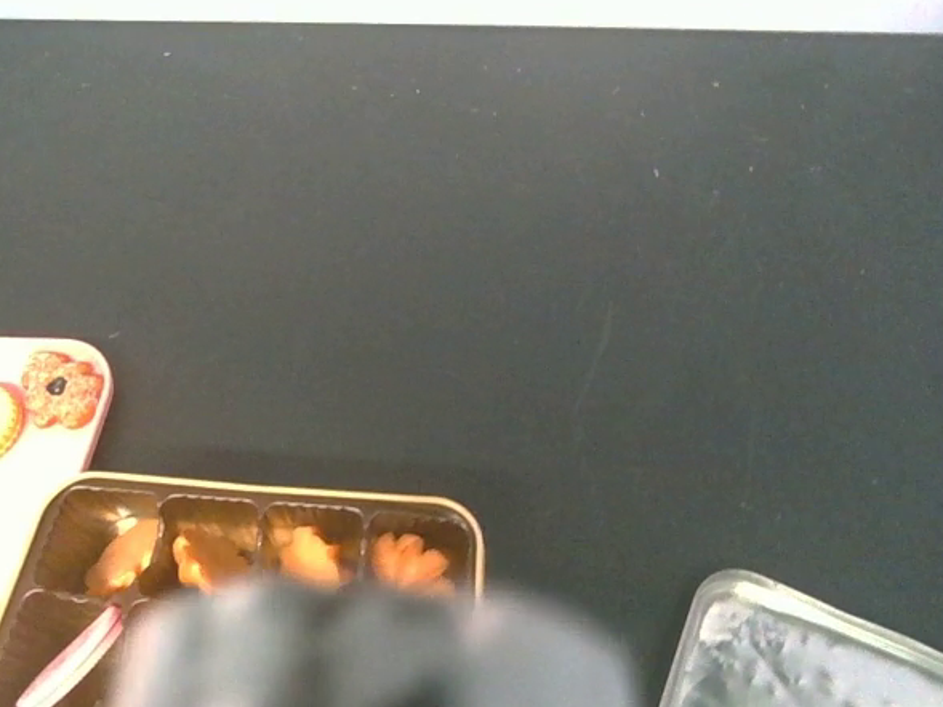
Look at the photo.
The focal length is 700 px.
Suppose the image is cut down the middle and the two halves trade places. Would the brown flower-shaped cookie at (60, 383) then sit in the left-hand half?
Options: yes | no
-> no
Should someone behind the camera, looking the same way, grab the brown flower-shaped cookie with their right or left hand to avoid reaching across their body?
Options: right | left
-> left
